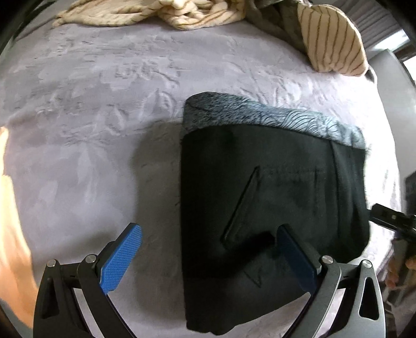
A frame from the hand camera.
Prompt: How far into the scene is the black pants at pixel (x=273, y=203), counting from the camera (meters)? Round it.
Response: ~0.11 meters

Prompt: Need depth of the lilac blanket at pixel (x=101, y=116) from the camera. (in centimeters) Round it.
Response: ~13 centimeters

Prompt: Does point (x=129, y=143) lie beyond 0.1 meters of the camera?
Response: Yes

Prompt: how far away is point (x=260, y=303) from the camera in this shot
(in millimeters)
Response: ~91 millimeters

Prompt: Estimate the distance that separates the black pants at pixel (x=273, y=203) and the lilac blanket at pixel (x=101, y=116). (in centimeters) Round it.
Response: ~17 centimeters

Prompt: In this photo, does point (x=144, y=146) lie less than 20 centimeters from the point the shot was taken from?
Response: Yes

